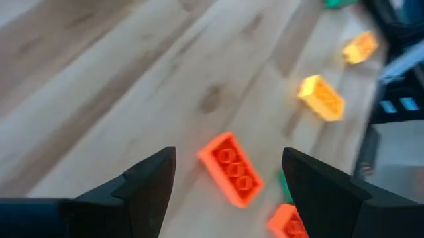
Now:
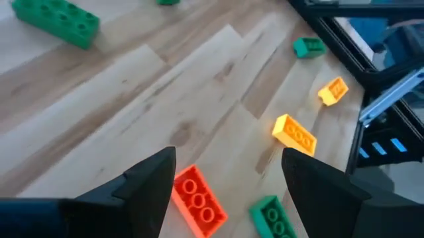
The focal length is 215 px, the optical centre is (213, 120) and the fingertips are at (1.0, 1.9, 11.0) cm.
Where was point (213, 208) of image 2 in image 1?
[250, 176]
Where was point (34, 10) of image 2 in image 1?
out of view
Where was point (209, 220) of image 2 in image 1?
[246, 188]
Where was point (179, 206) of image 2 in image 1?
[216, 177]
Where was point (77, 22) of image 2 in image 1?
out of view
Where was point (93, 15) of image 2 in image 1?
out of view
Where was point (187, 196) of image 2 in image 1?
[225, 165]
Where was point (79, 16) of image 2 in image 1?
out of view
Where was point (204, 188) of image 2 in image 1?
[239, 157]
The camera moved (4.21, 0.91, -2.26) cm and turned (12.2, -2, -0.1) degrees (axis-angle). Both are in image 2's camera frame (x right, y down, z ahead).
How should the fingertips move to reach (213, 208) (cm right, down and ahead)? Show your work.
Same point in image 1: (250, 176)
Lens distortion: small
With the camera's turn undone = (250, 176) rotated by (-12.2, 2, 0.1) degrees = (261, 229)
Parallax in x = 261 − 213 = 48 px
Pixels from centre = 261 − 213 = 48 px
Depth = (focal length × move right − pixels from centre × move ahead) / parallax = (215 × 4.21 − 48 × (-2.26)) / 48 = (905.15 − (-108.48)) / 48 = 1013.63 / 48 = 21.1 cm
Right of the camera = (x − centre x) × depth / focal length = (213 − 213) × 21.1 / 215 = 0.0 cm
Down from the camera = (y − centre y) × depth / focal length = (208 − 120) × 21.1 / 215 = 8.6 cm
From the fingertips = (right, down, depth) − fingertips = (0.0, 8.6, 21.1) − (1.0, 1.9, 11.0) = (-1.0, 6.7, 10.1) cm
Between the fingers? no
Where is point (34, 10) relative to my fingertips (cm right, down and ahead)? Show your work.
Same point in image 1: out of view, so can't triangulate
Estimated depth ≈ 19.4 cm
Right of the camera ≈ -16.3 cm
Down from the camera ≈ -10.1 cm
From the fingertips = (right, down, depth) − fingertips = (-16.3, -10.1, 19.4) − (1.0, 1.9, 11.0) = (-17.3, -12.0, 8.4) cm
Between the fingers? no
